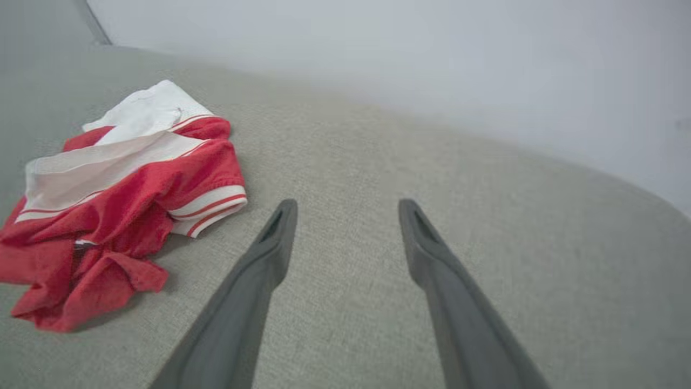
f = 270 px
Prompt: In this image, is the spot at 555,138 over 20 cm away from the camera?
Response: Yes

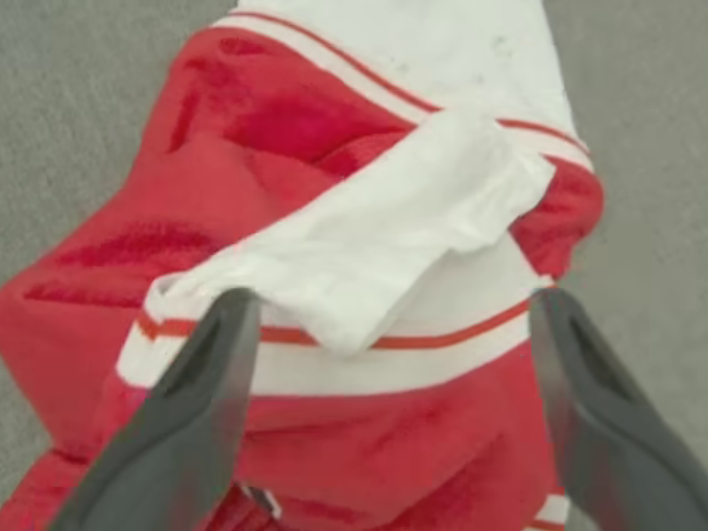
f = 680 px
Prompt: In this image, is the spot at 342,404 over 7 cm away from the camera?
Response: Yes

